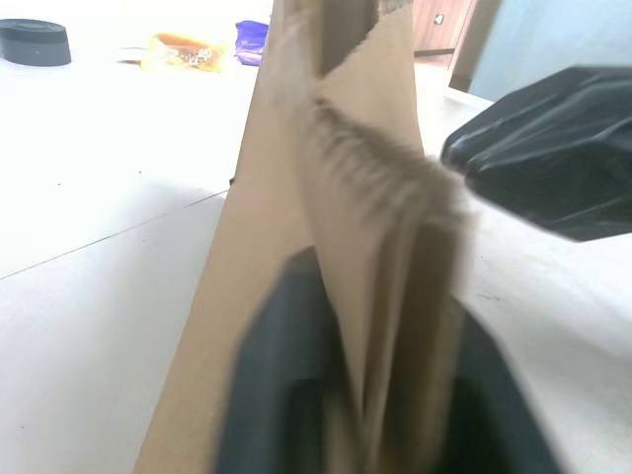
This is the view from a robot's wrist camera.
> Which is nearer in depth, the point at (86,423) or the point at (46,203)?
The point at (86,423).
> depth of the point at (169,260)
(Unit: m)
Roughly 0.209 meters.
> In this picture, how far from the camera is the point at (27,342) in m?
Roughly 0.154 meters.
